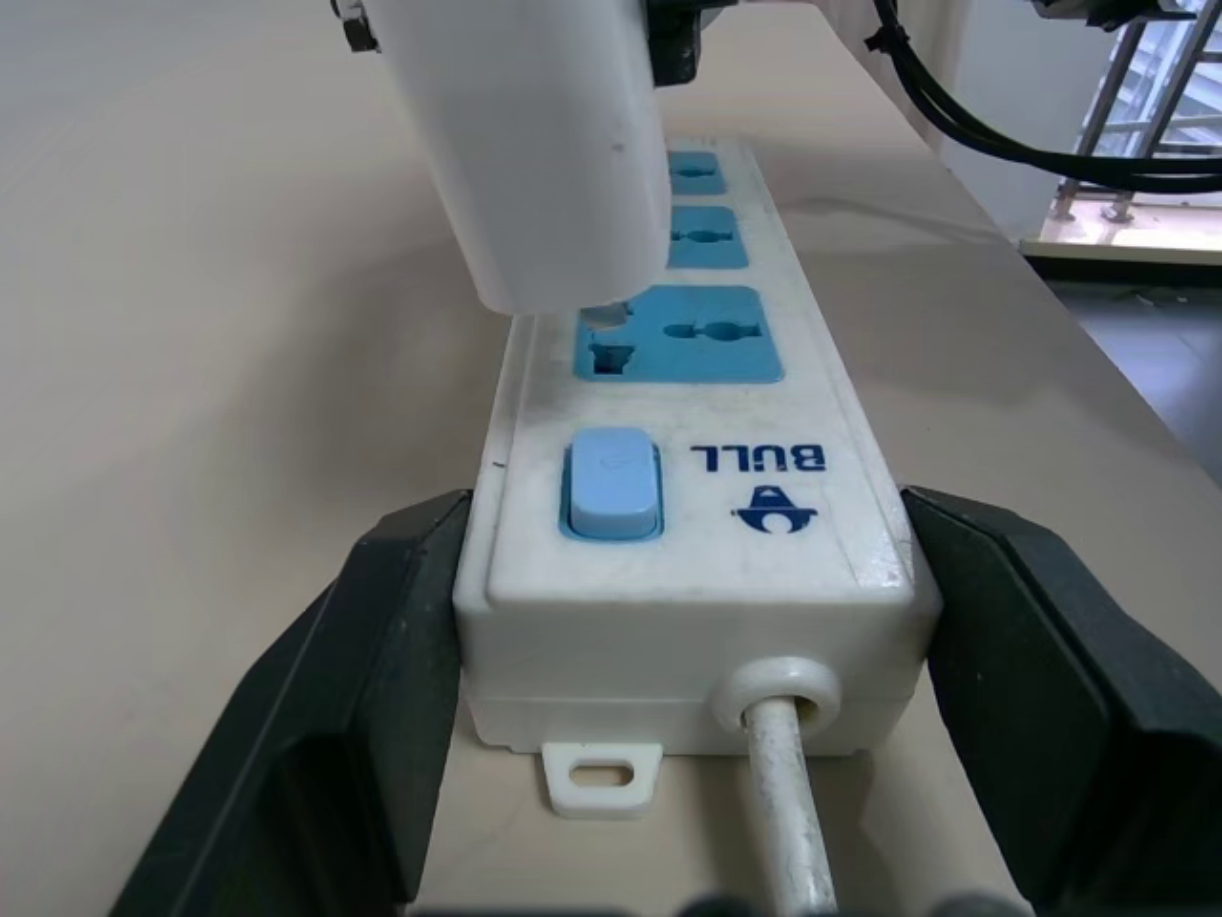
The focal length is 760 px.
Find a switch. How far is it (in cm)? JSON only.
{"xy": [611, 486], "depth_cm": 9.3}
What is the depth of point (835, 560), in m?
0.088
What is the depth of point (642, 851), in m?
0.096
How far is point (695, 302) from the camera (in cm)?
13.9
